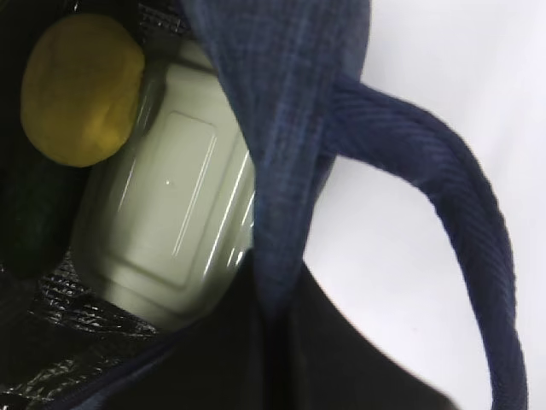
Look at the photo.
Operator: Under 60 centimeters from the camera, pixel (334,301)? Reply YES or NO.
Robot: YES.
